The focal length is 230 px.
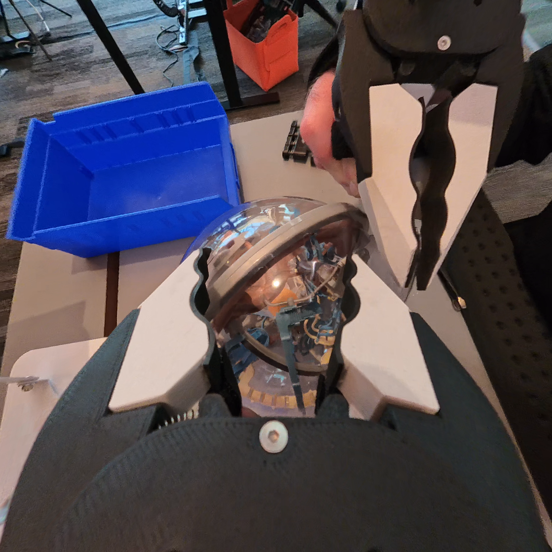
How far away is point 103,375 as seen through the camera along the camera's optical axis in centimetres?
6.5

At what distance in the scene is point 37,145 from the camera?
0.356m

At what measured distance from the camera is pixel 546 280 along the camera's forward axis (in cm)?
29.0

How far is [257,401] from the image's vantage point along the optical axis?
159 mm

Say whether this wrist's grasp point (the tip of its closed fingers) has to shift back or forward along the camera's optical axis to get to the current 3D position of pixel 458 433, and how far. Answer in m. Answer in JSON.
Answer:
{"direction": "back", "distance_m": 0.098}

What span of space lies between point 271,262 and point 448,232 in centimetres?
9.3

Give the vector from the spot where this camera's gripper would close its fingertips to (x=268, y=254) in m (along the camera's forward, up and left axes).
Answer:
(-0.028, -0.004, 0.004)

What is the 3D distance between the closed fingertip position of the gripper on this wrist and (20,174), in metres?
0.421

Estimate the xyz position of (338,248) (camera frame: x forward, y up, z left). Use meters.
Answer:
(0.148, 0.018, -0.040)

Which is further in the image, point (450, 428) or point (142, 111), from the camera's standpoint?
point (142, 111)

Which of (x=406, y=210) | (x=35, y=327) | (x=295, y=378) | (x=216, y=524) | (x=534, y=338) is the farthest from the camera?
(x=35, y=327)

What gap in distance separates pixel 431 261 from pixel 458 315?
0.894ft

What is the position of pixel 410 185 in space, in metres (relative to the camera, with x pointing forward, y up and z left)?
(0.115, 0.045, -0.067)

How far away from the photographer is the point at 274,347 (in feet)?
0.465

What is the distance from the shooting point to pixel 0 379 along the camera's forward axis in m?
0.268

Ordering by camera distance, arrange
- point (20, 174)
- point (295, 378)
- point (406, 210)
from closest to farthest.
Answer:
point (406, 210), point (295, 378), point (20, 174)

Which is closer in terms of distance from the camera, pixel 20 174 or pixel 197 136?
pixel 20 174

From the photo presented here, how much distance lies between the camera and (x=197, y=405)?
0.070m

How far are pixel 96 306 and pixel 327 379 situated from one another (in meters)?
0.416

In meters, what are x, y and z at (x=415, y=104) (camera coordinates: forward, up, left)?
(0.111, 0.082, -0.067)

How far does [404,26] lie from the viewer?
10.2 cm

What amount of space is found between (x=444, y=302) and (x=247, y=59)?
6.047 ft

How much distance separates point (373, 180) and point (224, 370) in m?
0.128

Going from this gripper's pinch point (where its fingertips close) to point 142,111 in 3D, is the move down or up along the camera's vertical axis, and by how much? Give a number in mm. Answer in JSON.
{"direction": "up", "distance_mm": 250}

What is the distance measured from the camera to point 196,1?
1.862 m

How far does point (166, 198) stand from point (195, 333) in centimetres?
41.3
